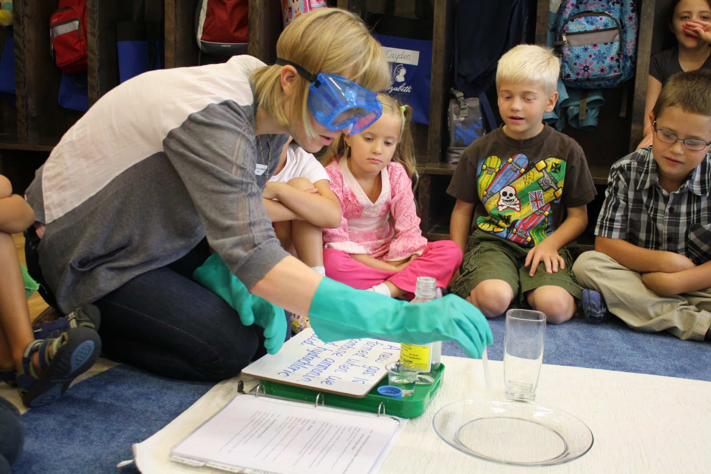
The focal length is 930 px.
the green rubber glove near x=397, y=318 distance from lens	1.4 m
the child's sandal near x=56, y=365 distance from lens	1.6 m
the tall drinking glass near x=522, y=353 distance from lens	1.6 m
